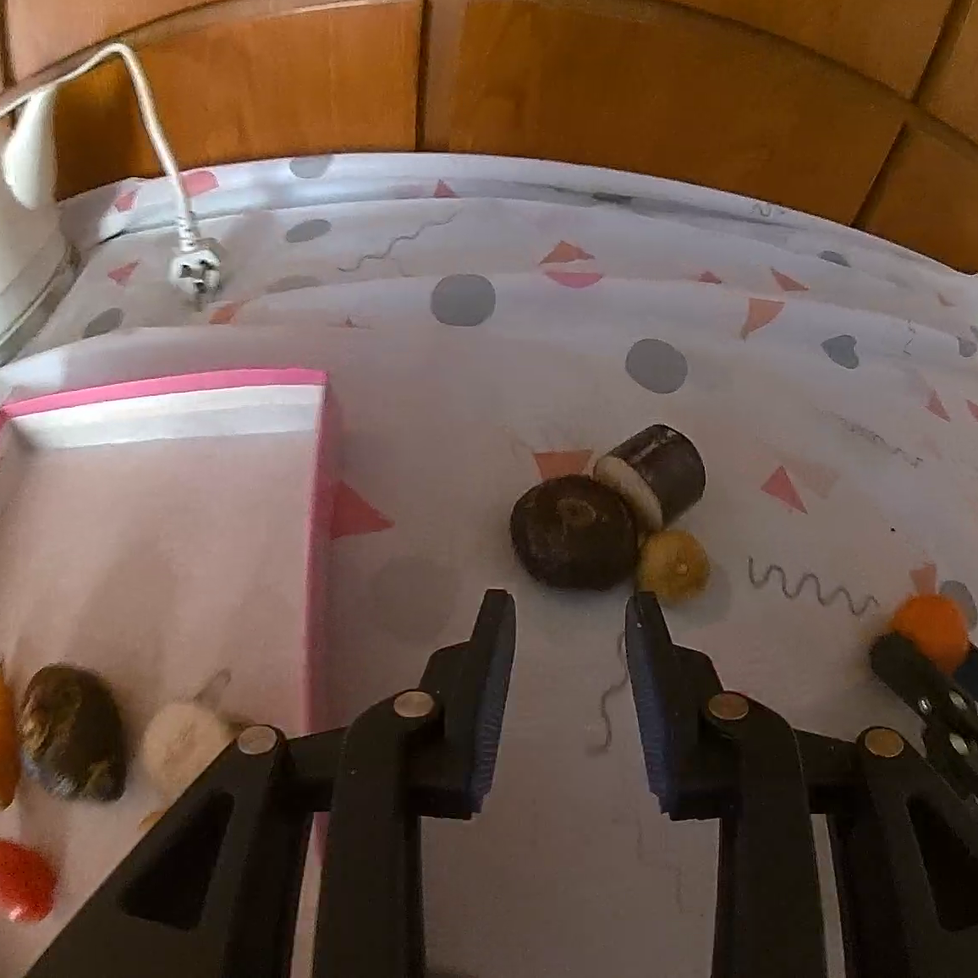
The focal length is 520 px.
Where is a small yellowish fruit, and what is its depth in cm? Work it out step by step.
Pixel: (675, 566)
Opposite edges: (666, 602), (683, 530)
Apparent size = sqrt((683 - 666)^2 + (602 - 530)^2) = 74 px
True size ≈ 2.5 cm
Distance = focal length * true size / apparent size = 520 * 2.5 / 74 = 17.6 cm
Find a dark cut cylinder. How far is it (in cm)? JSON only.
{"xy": [661, 471], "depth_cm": 17.6}
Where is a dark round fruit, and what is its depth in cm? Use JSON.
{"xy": [572, 539], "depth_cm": 16.5}
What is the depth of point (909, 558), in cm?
21.4
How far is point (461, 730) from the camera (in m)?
0.073
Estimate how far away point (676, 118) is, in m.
0.311
